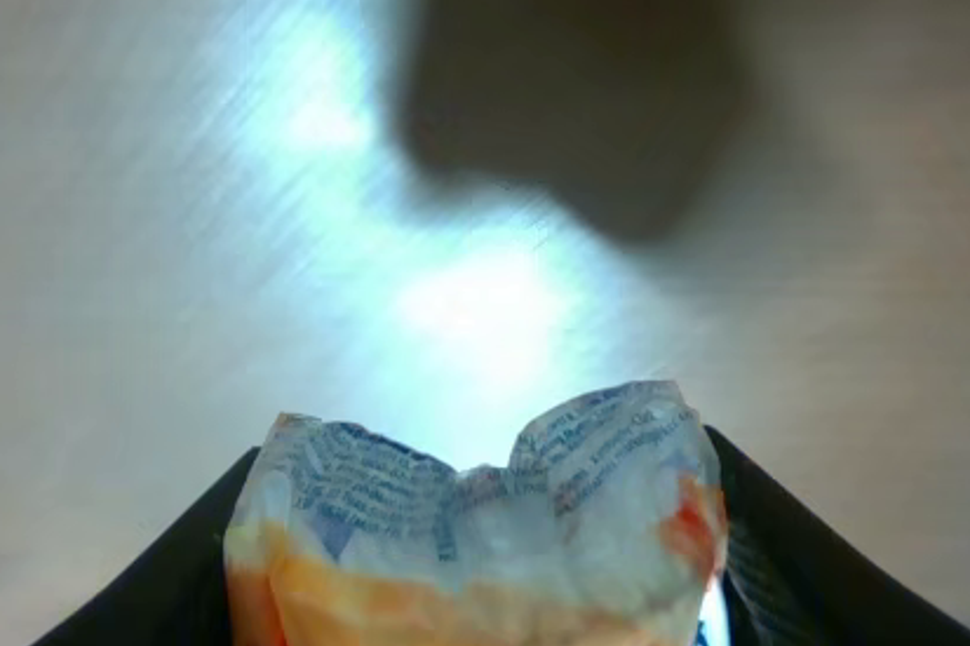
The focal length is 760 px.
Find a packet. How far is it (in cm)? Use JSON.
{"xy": [395, 553], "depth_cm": 6.9}
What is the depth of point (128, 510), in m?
0.188
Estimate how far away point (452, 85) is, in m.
0.113
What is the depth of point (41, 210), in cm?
13.3
